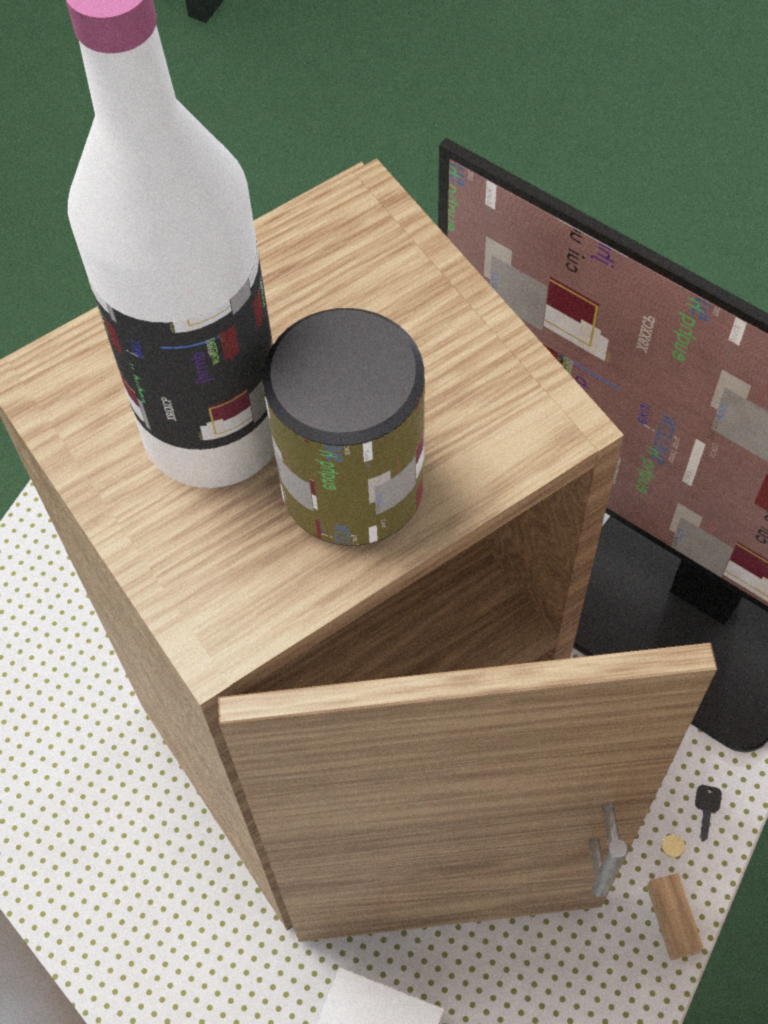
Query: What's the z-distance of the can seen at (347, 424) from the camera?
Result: Roughly 65.7cm
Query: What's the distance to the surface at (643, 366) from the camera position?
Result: Roughly 103.6cm
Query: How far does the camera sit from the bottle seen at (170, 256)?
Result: Roughly 60.1cm
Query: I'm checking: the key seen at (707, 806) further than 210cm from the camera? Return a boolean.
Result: False
